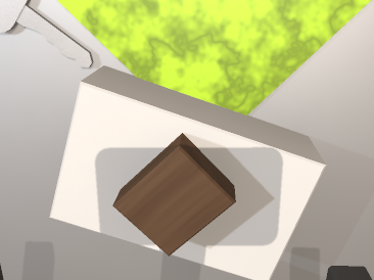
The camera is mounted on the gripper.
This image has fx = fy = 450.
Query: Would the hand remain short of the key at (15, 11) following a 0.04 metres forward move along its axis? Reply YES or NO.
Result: YES
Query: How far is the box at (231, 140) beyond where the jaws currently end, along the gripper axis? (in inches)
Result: About 1 inch
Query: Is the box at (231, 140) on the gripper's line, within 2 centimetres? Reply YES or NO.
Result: NO
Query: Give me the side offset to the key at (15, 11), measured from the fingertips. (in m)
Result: Left 0.06 metres
